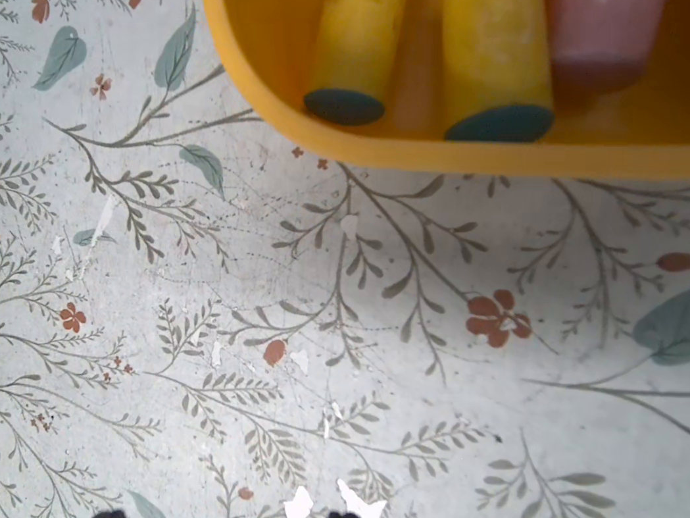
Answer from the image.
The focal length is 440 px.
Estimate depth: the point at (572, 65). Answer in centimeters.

13.7 centimetres.

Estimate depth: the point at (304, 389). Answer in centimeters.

17.9 centimetres.

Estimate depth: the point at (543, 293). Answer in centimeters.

16.8 centimetres.

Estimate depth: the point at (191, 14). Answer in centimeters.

17.8 centimetres.

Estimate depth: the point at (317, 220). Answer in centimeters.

17.6 centimetres.

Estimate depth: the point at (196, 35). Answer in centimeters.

17.8 centimetres.

